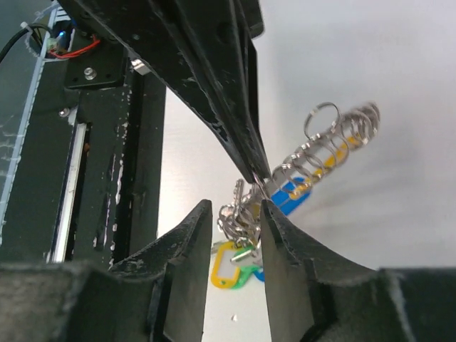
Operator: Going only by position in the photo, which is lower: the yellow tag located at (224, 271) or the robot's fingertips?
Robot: The yellow tag located at (224, 271)
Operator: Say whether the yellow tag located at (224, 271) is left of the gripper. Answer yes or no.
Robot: Yes
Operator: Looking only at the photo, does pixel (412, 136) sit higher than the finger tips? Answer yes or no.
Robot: Yes
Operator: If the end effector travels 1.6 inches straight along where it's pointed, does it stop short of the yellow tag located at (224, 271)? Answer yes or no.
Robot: No
